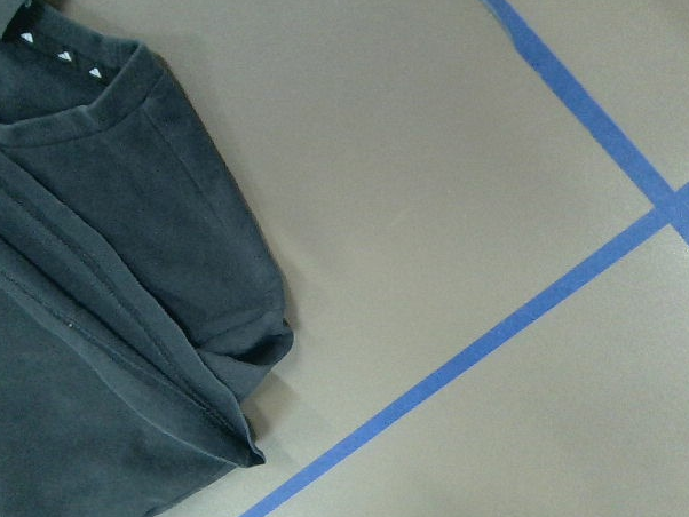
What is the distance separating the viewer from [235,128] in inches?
10.27

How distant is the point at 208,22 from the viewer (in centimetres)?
24.8

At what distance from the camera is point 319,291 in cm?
28.2

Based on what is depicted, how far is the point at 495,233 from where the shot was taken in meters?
0.257

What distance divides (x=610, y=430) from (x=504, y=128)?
0.549 feet

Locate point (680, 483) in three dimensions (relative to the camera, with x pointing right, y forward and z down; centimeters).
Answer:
(17.7, 28.1, 11.9)

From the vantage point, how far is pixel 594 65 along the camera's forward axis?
0.745ft

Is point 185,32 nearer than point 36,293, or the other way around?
point 185,32

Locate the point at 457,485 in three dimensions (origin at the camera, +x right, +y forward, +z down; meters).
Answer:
(0.065, 0.306, 0.130)

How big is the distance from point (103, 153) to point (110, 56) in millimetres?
49

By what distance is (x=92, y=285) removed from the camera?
0.970ft

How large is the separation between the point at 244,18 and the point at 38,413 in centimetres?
27.1

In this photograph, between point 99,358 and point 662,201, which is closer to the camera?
point 662,201

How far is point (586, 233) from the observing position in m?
0.250

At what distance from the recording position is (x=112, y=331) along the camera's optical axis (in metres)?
0.303

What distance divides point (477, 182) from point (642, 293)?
3.74 inches

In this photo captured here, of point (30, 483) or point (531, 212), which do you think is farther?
point (30, 483)

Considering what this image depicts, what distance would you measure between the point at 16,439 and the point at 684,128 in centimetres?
41.1

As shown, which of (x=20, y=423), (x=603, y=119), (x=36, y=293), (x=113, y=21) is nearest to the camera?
(x=603, y=119)

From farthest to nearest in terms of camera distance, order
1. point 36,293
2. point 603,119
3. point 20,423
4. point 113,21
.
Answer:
point 20,423, point 36,293, point 113,21, point 603,119

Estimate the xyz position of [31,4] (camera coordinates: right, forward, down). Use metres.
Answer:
(-0.152, 0.253, -0.124)

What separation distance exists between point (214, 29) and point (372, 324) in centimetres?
16.6

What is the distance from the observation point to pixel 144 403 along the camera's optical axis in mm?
304
